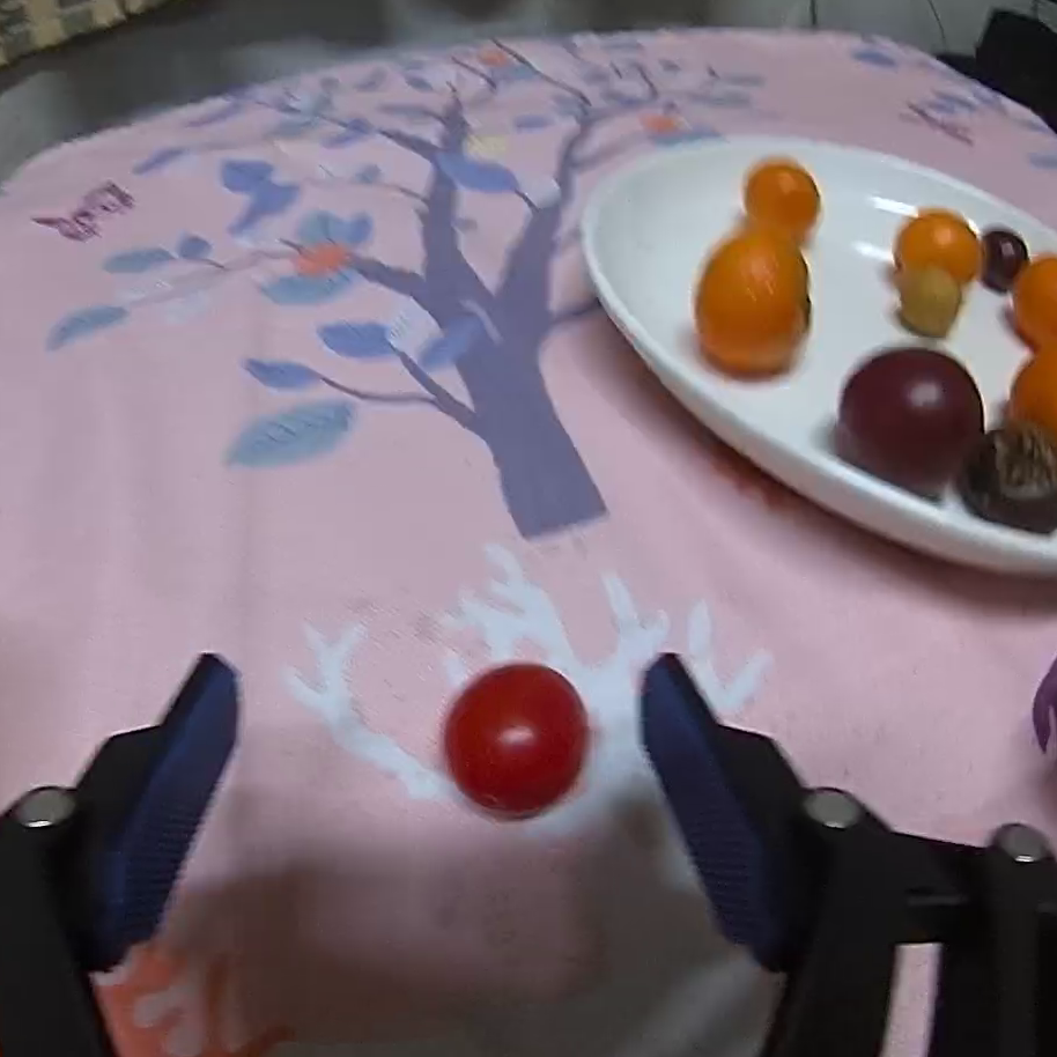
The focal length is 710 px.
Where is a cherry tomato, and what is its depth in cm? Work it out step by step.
Location: (519, 721)
Edges: (444, 740), (588, 740)
Size in pixels = 588 - 444 = 144 px
Physical size ≈ 2.8 cm
Depth = focal length * physical size / size in pixels = 710 * 2.8 / 144 = 13.8 cm
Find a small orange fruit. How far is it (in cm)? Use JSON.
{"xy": [777, 193], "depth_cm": 24.4}
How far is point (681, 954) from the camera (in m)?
0.110
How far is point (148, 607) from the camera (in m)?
0.178
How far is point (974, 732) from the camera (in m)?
0.126
